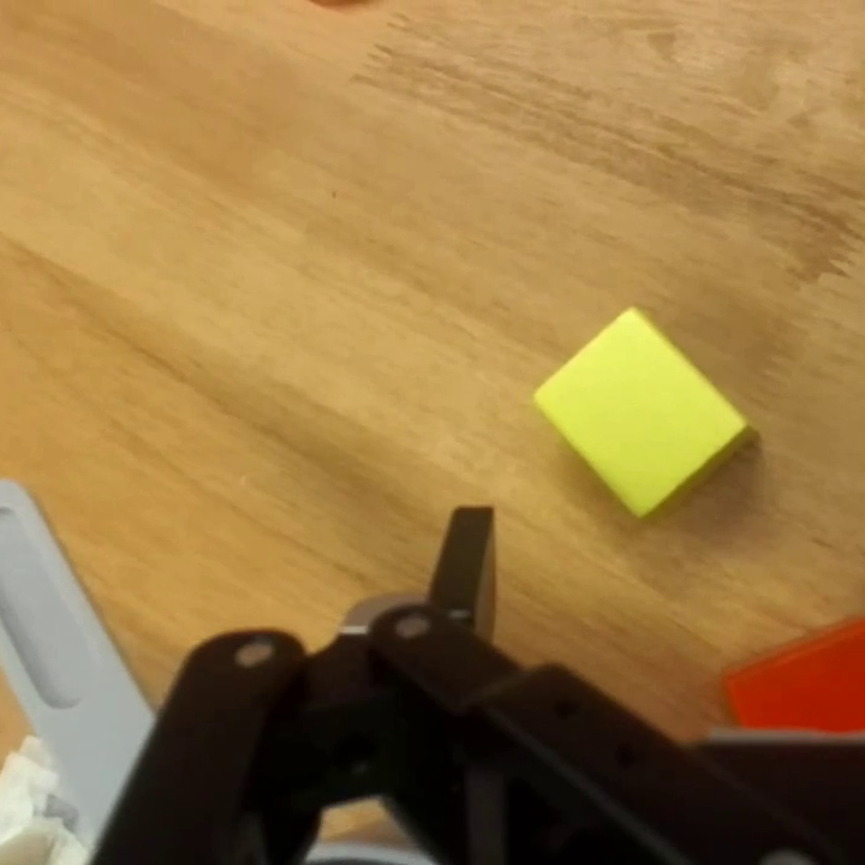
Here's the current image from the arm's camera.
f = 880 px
If the red cube at (830, 678) were moved to the other side of the yellow-green cube at (643, 412), which way would it travel in the picture, left or right?
left
To slide the red cube at (830, 678) away from the yellow-green cube at (643, 412), which way do I push it, left or right, from the camera's view?
right
